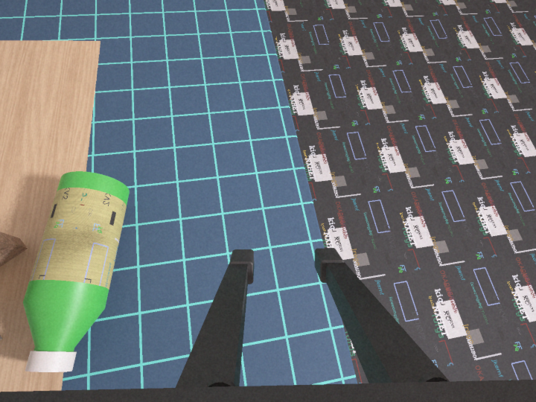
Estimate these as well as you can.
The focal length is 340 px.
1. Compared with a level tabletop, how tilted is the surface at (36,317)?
Around 34°
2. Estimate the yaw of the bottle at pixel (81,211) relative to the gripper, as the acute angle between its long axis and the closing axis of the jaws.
Around 87°
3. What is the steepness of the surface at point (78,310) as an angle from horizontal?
Around 51°
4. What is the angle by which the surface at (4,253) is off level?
Around 79°
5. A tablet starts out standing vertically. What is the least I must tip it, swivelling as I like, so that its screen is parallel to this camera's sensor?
Around 66°
